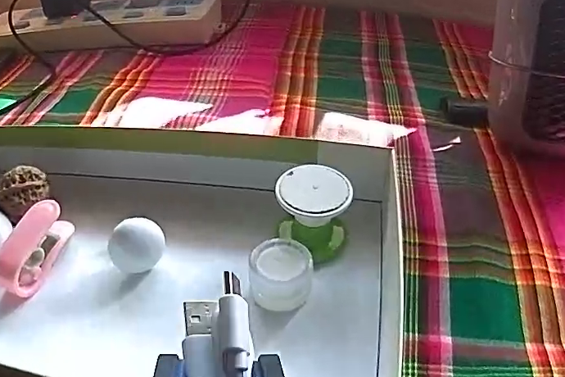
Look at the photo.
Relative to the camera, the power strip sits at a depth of 41.2 cm.
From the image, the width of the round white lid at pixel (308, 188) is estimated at 3.4 cm.
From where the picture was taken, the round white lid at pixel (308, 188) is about 21.8 cm away.
